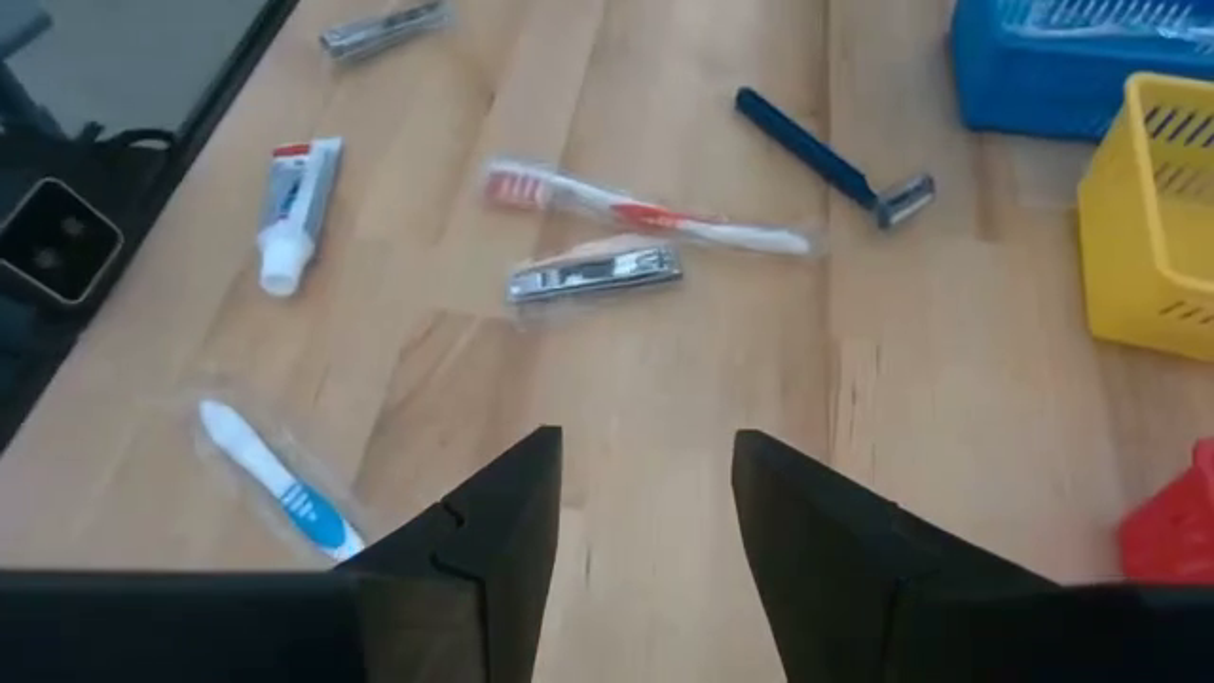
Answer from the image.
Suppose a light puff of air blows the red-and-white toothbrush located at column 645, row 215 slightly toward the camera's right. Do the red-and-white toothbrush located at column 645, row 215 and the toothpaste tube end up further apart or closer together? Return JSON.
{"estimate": "further apart"}
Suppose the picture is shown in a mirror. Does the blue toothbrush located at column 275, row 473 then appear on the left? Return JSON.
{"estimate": "no"}
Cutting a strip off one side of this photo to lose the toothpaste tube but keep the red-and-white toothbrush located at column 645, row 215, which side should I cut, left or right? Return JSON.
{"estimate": "left"}
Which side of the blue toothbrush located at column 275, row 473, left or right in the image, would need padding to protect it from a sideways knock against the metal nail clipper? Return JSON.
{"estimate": "right"}
